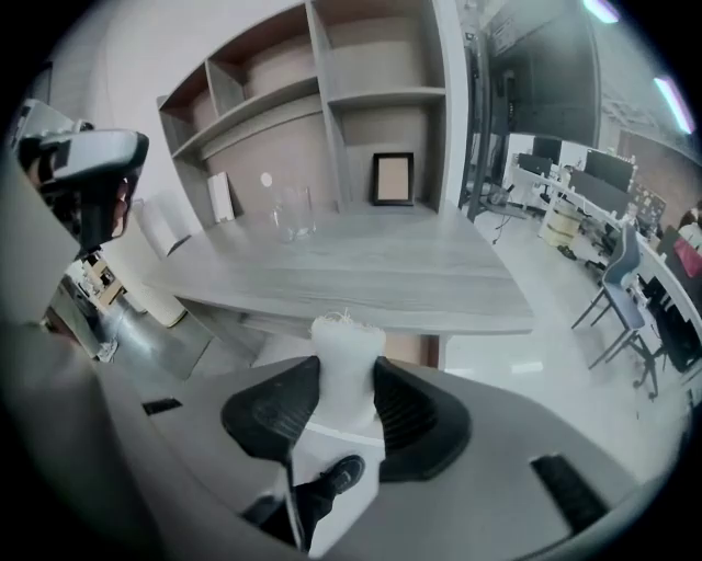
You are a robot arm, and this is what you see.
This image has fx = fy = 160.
How far does the camera sit from pixel column 427, row 217, in centimeters?
36.9 centimeters
how far away is pixel column 358, row 132 from the camera in this shot
(Unit: centimeters)
37.7 centimeters
Which is closer to the camera if you compare pixel column 343, row 344 and pixel column 348, row 260?
Pixel column 343, row 344
Between pixel column 365, row 127 and pixel column 427, row 217, how far is it, in centimeters?
31.0 centimeters
Report the depth value at pixel column 365, row 127. (Unit: centimeters)
36.6 centimeters
